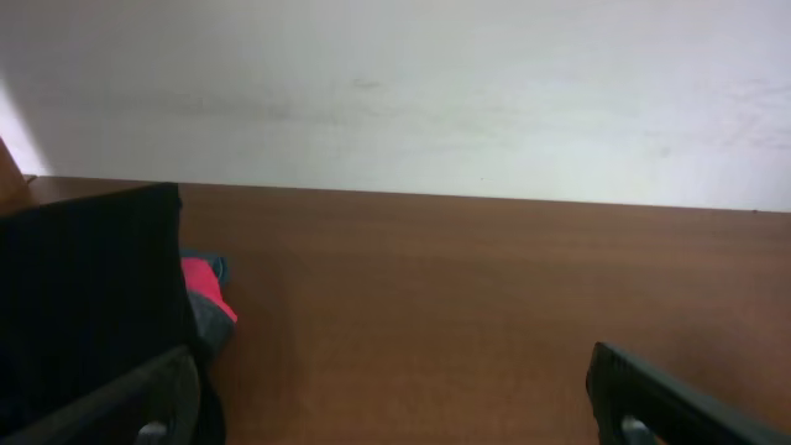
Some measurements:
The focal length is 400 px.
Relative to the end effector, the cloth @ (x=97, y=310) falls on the left.
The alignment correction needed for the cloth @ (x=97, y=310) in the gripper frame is 229 millimetres to the left and 121 millimetres down.
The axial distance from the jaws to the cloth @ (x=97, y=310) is 172 millimetres.
